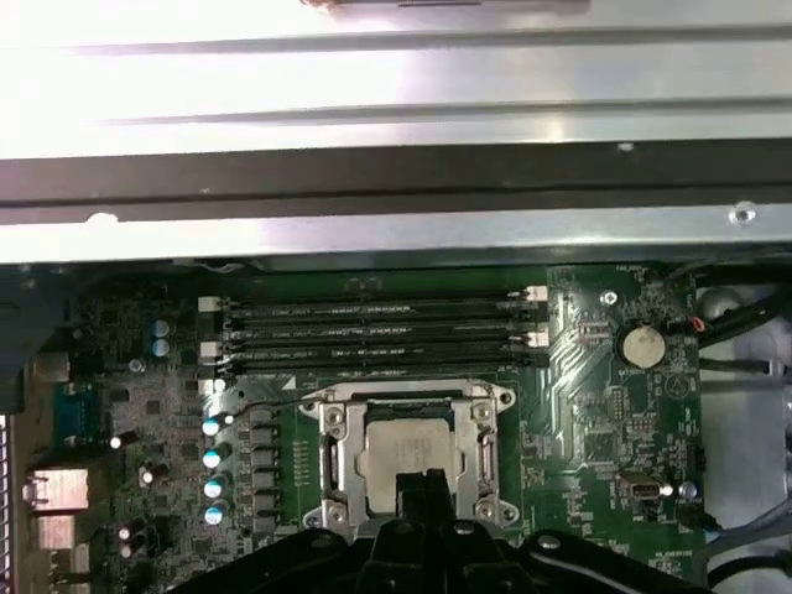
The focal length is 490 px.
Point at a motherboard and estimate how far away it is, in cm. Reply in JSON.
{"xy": [240, 407], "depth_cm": 23.3}
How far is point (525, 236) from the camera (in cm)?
8.6
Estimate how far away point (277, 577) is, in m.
0.092
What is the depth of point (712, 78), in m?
0.265
